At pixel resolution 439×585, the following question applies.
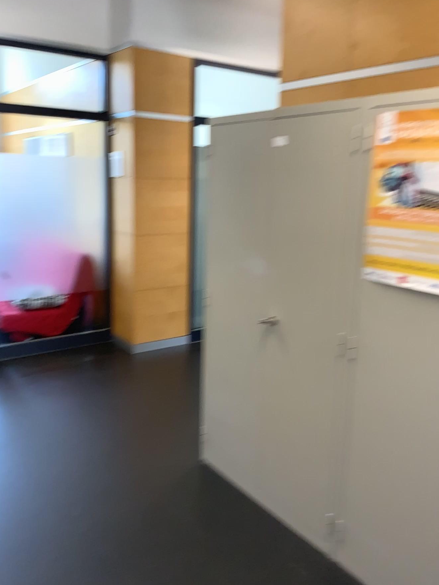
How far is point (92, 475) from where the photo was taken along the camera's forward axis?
9.46 feet

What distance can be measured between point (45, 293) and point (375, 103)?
3635 millimetres

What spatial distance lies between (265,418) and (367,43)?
181cm

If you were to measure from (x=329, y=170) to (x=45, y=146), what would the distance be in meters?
3.27

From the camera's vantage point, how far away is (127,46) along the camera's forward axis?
4.34 meters

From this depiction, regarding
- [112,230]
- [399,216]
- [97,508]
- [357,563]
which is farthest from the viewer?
[112,230]

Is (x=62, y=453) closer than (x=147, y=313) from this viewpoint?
Yes

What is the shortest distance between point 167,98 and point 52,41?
3.43 feet

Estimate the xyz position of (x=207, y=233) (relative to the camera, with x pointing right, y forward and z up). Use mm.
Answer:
(-61, 2711, 302)

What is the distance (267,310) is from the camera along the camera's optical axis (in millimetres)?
2423

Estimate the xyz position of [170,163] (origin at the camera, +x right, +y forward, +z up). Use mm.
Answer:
(-450, 4805, 1176)

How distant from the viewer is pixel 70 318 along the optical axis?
4.94m

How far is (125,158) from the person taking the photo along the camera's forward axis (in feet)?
14.8

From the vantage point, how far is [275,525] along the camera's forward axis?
2.51m

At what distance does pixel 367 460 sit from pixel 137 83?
11.9 feet

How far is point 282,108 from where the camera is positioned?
2699 mm

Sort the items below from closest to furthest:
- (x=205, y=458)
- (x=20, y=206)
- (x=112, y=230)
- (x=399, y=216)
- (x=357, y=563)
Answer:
(x=399, y=216)
(x=357, y=563)
(x=205, y=458)
(x=20, y=206)
(x=112, y=230)

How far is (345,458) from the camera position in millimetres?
2154

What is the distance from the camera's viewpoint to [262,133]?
2338 mm

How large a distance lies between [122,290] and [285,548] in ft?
9.52

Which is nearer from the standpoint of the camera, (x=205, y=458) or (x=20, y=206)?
(x=205, y=458)

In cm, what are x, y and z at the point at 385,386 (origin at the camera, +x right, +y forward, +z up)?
(60, 196, -34)
